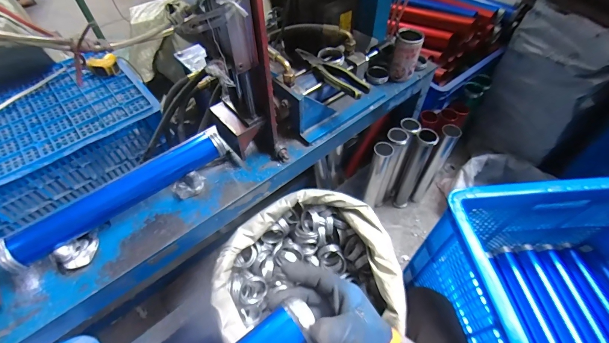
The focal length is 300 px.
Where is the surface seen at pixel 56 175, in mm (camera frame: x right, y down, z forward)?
(-664, 12, 804)

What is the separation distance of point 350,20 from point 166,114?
529 millimetres

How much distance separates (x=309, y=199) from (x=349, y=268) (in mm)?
195

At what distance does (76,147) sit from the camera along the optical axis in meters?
0.79

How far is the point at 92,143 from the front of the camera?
0.81 meters

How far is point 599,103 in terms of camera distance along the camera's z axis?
31.45 inches

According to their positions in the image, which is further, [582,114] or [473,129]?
[473,129]

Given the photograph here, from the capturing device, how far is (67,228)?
477 millimetres

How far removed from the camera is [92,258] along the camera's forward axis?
0.49m

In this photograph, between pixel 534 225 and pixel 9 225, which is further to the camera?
pixel 9 225

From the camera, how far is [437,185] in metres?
1.13

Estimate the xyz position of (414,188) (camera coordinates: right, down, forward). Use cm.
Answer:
(37.9, 6.0, 103.8)

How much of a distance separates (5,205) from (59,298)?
50.5 centimetres

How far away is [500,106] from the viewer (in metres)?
1.02

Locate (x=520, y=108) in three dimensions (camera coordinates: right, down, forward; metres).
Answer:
(0.698, -0.202, 0.970)

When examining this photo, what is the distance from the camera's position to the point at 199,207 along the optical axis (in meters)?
0.55

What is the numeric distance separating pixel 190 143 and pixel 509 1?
3.748 ft

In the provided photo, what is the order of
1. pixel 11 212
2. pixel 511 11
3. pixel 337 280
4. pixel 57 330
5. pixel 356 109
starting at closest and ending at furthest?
pixel 337 280 → pixel 57 330 → pixel 356 109 → pixel 11 212 → pixel 511 11

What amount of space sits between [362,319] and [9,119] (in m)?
1.07

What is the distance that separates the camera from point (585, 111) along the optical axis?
83.6cm

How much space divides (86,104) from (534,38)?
1320mm

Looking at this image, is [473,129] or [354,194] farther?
[473,129]

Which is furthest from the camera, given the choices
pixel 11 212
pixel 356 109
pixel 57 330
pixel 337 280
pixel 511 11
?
pixel 511 11
